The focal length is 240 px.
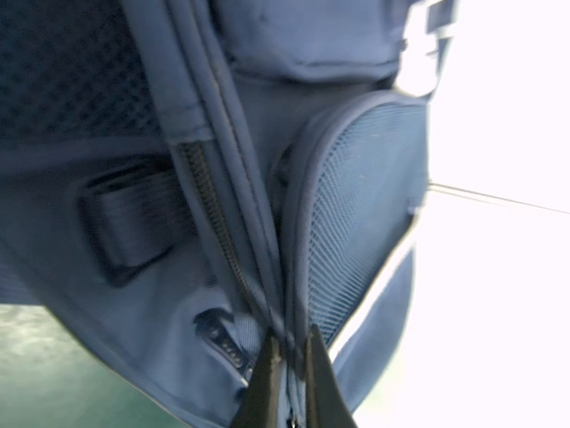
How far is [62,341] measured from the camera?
0.123m

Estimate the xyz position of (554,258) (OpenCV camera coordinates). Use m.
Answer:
(0.713, 0.110, 0.619)

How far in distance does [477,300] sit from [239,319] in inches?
32.56

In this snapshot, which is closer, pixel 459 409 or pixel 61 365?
pixel 61 365

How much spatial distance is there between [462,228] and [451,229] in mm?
30

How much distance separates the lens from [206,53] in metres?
0.061

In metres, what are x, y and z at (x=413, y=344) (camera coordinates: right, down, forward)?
(0.379, 0.359, 0.708)

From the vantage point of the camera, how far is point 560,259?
2.016 feet

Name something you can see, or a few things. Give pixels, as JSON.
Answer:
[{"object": "ribbed mesh side pocket", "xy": [357, 207]}]

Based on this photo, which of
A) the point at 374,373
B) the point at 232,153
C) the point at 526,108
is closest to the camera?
the point at 232,153

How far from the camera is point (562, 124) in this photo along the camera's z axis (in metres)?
0.442

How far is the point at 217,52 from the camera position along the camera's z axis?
0.062 meters

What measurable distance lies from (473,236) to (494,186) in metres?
0.150

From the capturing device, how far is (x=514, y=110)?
1.529 ft

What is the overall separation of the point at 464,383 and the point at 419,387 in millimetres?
111

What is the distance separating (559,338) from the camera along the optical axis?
56.8 cm

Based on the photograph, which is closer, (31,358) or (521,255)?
(31,358)

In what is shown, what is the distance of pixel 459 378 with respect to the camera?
24.87 inches
